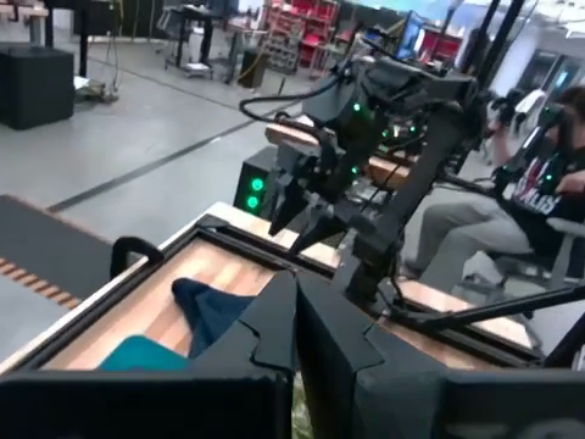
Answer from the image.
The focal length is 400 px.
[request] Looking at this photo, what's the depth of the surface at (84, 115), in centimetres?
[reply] 383.6 centimetres or so.
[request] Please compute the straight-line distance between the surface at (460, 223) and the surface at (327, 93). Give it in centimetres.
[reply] Best guess: 210.7 centimetres.
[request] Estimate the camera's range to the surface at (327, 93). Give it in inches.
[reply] 18.0 inches, roughly.
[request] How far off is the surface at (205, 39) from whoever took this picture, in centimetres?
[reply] Estimated at 583.3 centimetres.
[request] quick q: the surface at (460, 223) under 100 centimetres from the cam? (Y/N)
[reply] N.
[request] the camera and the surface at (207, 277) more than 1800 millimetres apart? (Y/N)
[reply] N.
